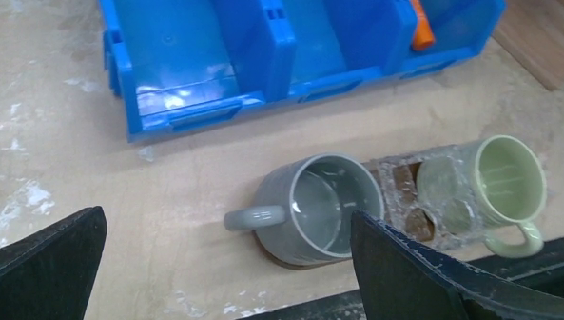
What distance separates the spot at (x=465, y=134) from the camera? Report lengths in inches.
Its depth is about 23.1 inches.
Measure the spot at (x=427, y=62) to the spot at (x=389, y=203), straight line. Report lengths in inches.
Approximately 8.7 inches.
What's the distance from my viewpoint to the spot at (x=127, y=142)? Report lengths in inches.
Somewhere near 15.3 inches.
